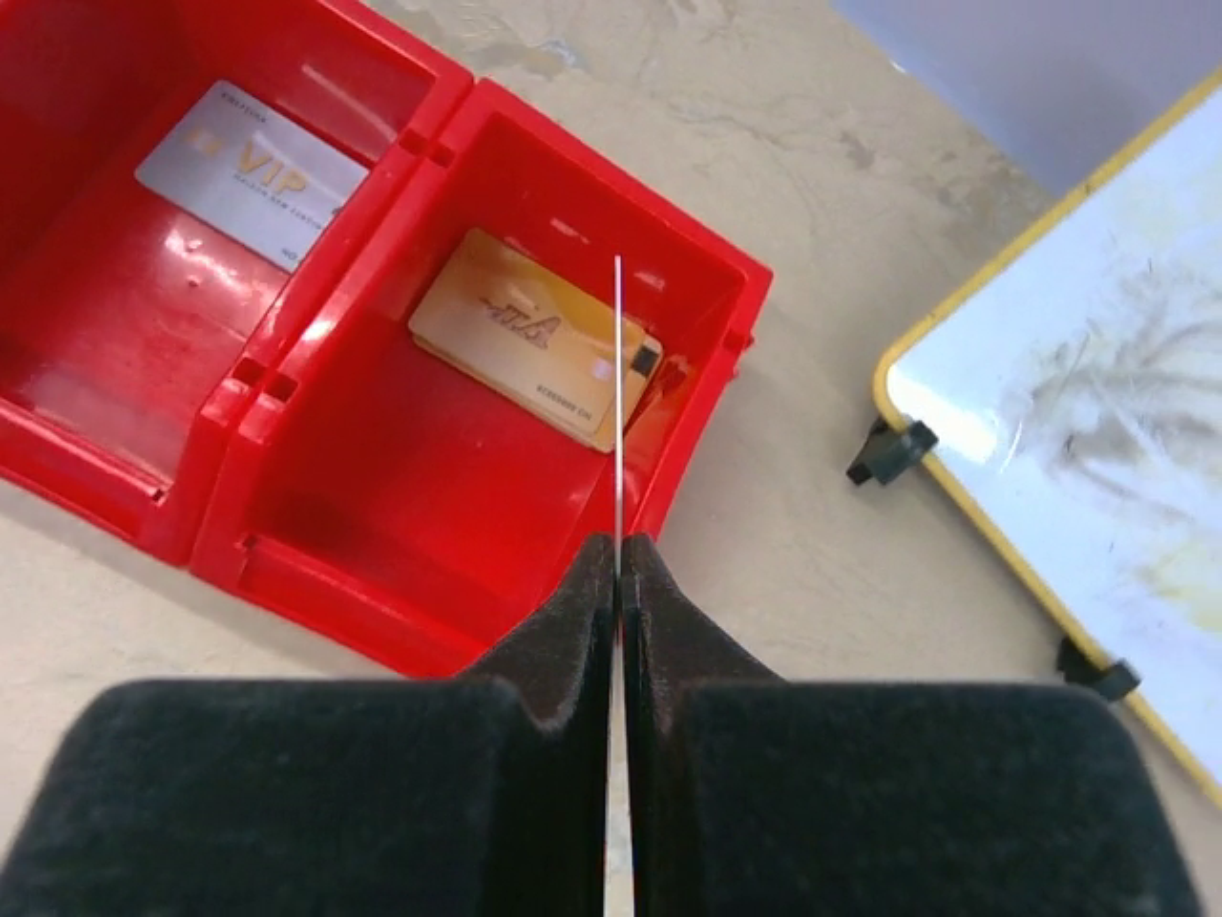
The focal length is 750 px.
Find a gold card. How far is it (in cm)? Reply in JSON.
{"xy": [499, 316], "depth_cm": 30.3}
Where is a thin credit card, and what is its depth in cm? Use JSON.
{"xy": [235, 163], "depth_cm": 28.5}
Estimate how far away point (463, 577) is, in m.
0.286
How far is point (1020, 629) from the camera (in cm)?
36.2
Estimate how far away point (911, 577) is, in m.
0.349
